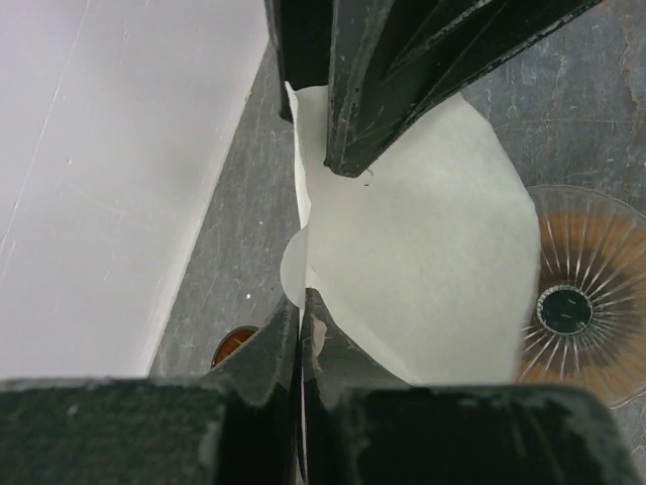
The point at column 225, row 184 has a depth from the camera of 25.4 inches.
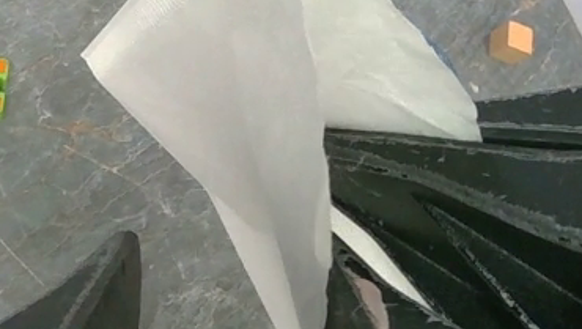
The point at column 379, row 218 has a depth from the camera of 6.0 inches.
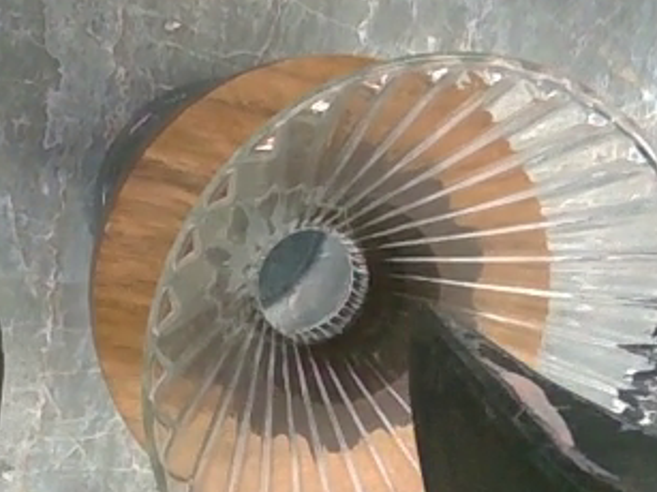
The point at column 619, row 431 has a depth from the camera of 3.9 inches.
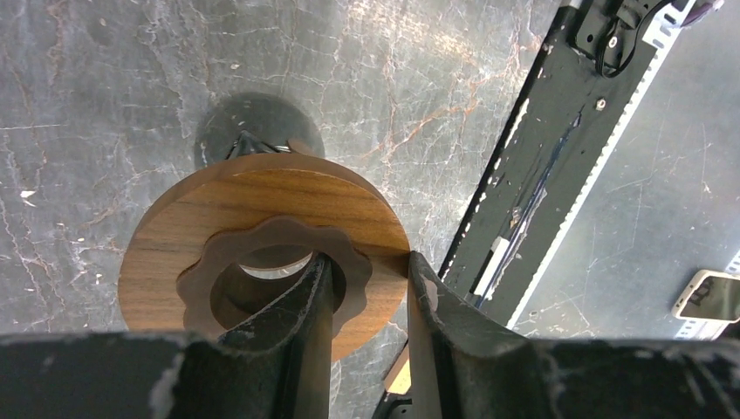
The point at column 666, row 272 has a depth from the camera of 19.8 inches.
